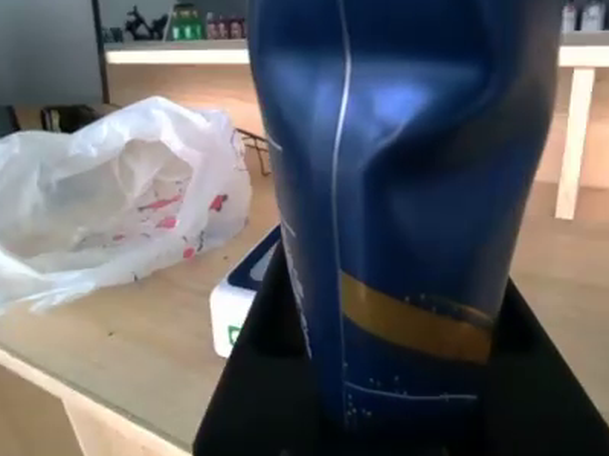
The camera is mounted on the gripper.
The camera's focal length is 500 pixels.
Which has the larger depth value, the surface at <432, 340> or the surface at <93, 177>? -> the surface at <93, 177>
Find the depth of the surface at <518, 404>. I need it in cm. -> 6.9 cm
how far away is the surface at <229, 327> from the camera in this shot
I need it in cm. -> 33.5 cm
